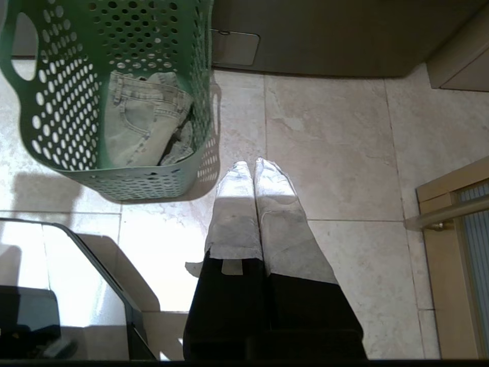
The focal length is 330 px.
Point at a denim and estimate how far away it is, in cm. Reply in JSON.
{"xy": [142, 122], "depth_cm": 70.6}
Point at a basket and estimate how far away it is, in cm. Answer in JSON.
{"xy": [65, 112], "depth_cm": 60.3}
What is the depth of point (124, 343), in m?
0.44
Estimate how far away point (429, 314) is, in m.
0.74
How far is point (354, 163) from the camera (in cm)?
82.8
